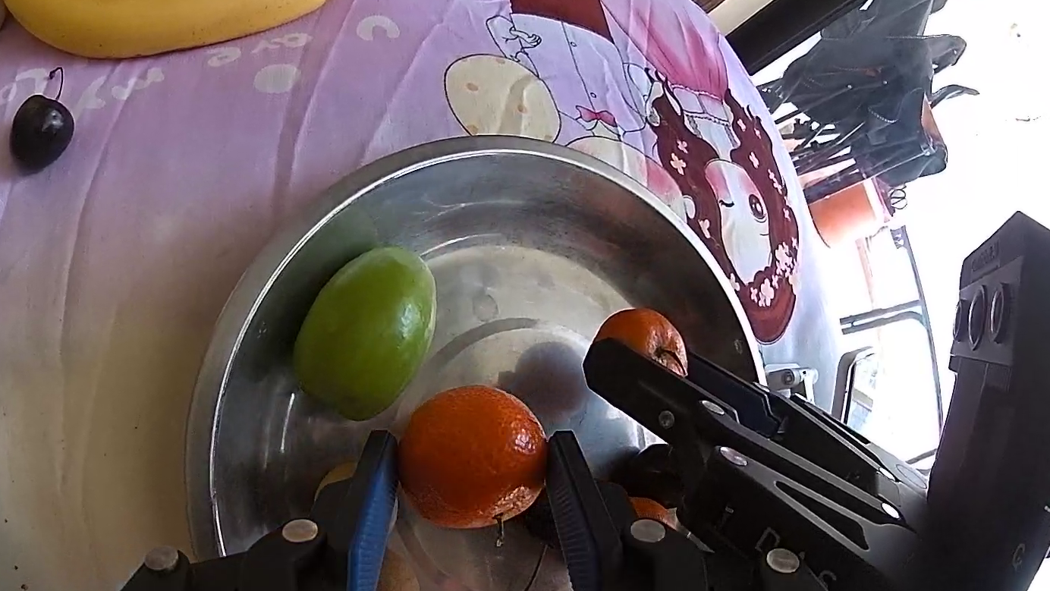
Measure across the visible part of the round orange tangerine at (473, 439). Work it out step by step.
Physical span ≈ 3.8 cm
Opposite edges: (473, 385), (473, 529)
Span in the image = 529 - 385 = 144 px
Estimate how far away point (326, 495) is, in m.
0.093
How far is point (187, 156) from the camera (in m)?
0.137
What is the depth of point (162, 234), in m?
0.129
